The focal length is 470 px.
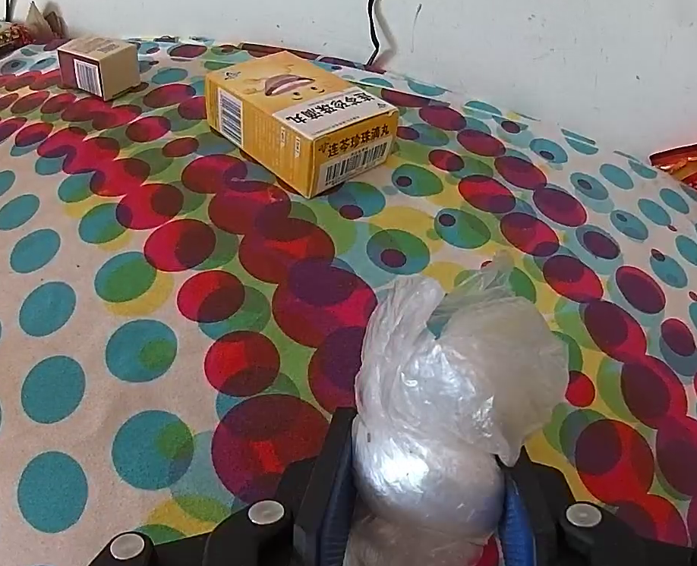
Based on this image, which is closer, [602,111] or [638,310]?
[638,310]

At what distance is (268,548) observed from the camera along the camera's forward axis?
68mm

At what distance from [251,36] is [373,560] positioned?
0.328 meters

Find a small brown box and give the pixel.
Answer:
(97, 67)

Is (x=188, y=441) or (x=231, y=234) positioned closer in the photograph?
(x=188, y=441)

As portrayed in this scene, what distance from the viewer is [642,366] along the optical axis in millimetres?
153

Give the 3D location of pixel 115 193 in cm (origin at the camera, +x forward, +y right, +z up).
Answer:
(18.8, -10.5, 4.0)

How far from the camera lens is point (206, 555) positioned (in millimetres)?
64

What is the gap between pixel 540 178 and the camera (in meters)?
0.230

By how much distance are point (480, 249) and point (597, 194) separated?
0.330ft

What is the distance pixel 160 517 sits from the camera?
0.106 metres

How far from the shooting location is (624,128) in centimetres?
26.4

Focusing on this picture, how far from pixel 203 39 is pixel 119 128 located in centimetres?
13.2

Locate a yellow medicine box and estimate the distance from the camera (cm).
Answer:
(301,127), 17.8 cm

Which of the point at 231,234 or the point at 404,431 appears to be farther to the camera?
the point at 231,234

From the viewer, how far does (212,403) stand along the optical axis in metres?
0.131

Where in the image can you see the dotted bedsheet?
(4,324)

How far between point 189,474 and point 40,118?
241 millimetres

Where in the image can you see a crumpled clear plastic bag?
(461, 377)

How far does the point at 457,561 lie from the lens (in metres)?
0.087

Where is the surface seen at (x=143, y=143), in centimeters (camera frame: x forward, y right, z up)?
(21.6, -10.6, 7.1)
